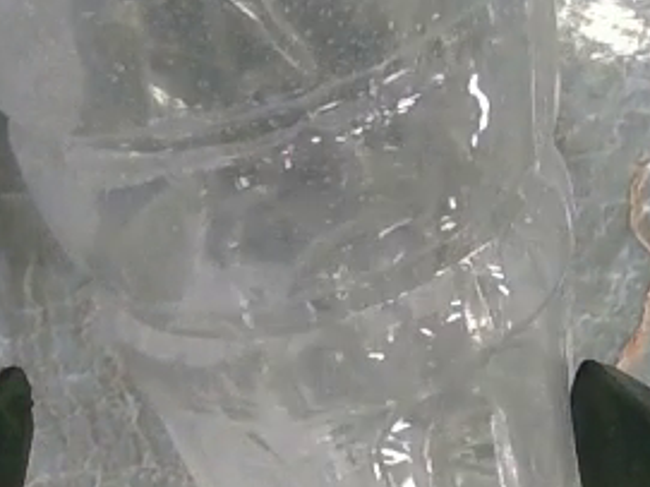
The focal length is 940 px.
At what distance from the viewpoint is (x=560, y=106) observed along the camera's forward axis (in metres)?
0.157

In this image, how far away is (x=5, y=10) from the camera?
0.135 metres

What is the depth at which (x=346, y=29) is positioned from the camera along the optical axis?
136mm

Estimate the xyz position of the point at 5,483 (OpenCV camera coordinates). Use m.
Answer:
(-0.046, 0.035, 0.135)

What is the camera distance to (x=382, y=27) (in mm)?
137

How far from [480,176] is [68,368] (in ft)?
0.297

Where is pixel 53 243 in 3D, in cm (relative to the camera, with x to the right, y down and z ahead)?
(-4.9, 0.0, 16.9)

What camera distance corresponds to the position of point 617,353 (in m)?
0.189

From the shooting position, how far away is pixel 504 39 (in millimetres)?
145

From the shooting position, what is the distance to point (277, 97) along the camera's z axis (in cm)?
13.8

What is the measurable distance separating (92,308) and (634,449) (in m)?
0.102

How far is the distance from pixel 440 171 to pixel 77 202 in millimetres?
59

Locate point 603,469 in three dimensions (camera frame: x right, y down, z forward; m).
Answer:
(0.040, 0.032, 0.135)

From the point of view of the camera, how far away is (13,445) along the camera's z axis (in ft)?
0.454

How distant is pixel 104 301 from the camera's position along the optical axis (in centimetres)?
17.5

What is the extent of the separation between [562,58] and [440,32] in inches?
0.96
